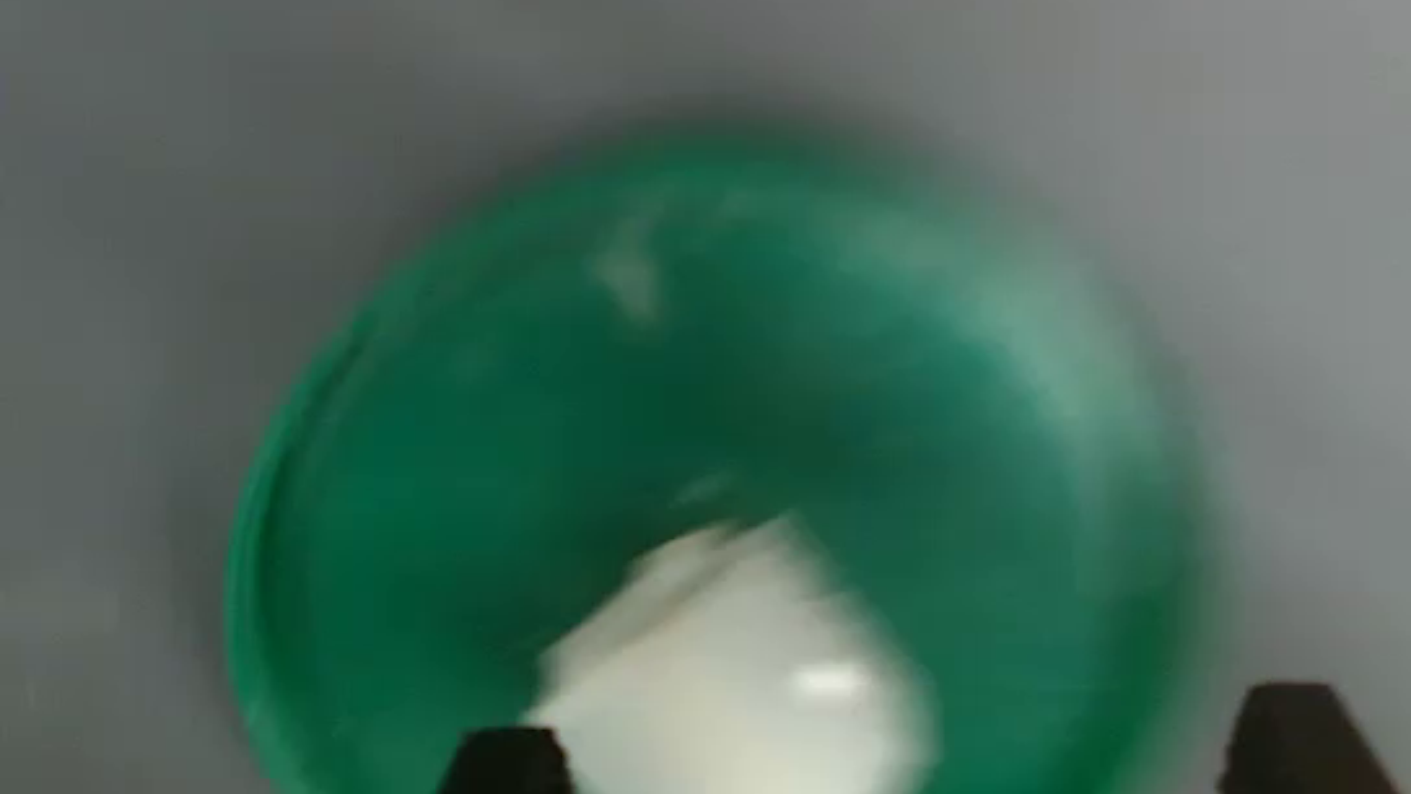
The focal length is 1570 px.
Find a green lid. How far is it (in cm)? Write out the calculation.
Position in the image: (688, 333)
Edge pixels: (247, 486), (1194, 486)
Span in pixels = 1194 - 247 = 947 px
Physical span ≈ 9.6 cm
Distance = focal length × physical span / span in pixels = 1570 × 9.6 / 947 = 15.9 cm
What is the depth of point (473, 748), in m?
0.10
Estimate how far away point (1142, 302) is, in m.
0.16
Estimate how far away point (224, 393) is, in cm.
15.5
